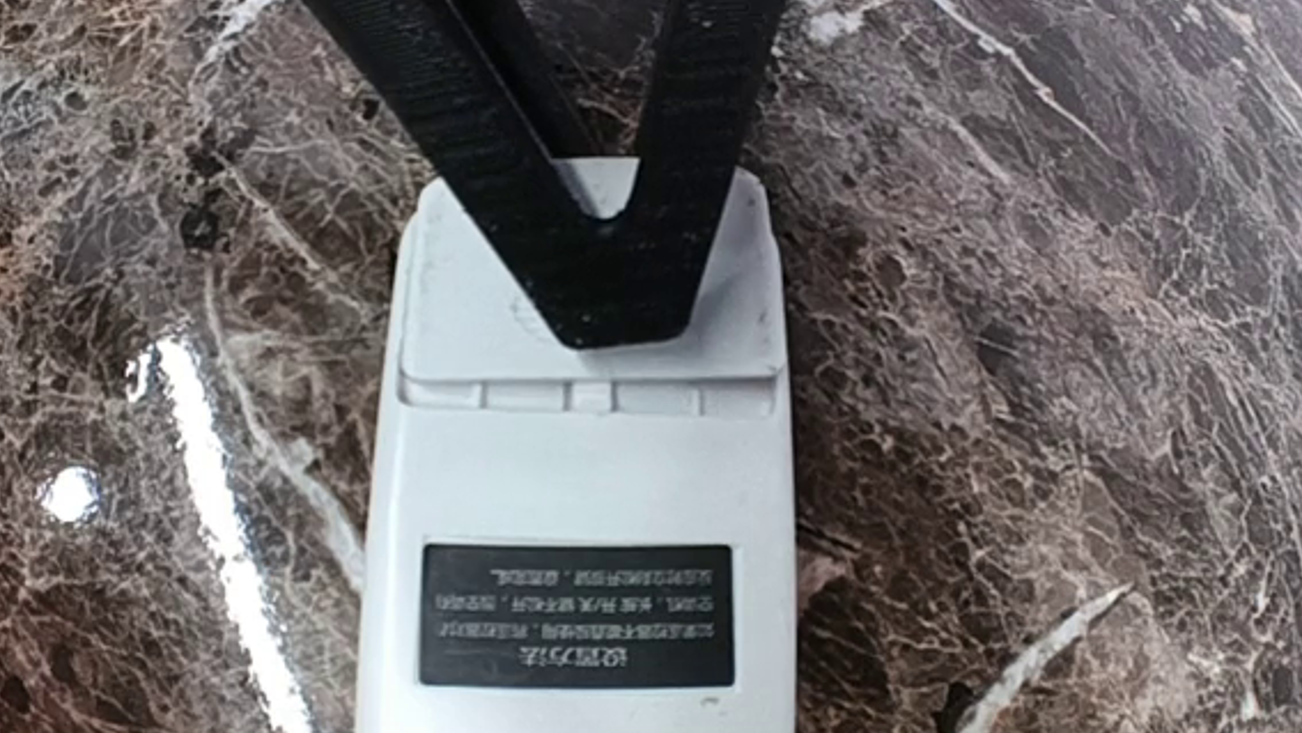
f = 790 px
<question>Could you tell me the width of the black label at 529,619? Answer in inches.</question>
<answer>0.6 in.</answer>
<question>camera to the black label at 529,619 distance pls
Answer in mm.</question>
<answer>89 mm.</answer>
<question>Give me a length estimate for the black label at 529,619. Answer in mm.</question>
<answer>36 mm.</answer>
